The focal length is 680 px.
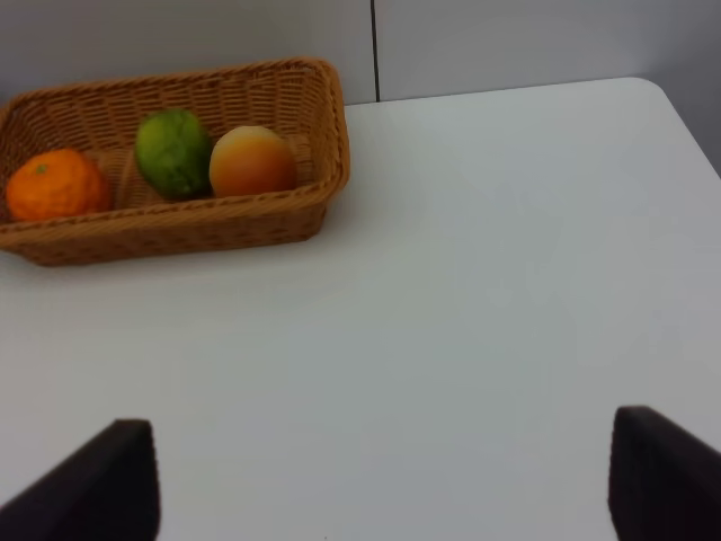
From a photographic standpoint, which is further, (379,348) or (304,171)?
(304,171)

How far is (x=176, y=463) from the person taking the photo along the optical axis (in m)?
0.424

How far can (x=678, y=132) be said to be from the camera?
2.048ft

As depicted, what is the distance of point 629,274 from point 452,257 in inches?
5.09

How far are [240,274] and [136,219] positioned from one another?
8.8 cm

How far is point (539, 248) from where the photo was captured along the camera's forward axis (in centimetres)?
53.3

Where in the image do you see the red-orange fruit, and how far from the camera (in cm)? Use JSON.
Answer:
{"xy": [252, 161], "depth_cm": 52.1}

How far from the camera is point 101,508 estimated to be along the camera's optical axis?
0.321 ft

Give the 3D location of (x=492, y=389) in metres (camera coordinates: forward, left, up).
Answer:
(0.446, -0.084, -0.076)

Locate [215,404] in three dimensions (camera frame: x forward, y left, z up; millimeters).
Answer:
(452, 97, -87)

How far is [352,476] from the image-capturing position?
410 millimetres

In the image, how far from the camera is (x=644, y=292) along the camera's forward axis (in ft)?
1.626

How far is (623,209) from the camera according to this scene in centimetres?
55.8

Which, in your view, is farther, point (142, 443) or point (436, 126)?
point (436, 126)

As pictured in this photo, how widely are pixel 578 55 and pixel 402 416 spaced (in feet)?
1.377

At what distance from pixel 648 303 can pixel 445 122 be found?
0.876ft

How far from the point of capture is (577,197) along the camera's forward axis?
57.1 cm

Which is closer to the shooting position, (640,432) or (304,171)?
(640,432)

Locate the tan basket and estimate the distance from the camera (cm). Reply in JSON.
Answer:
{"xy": [169, 231], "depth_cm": 51.5}
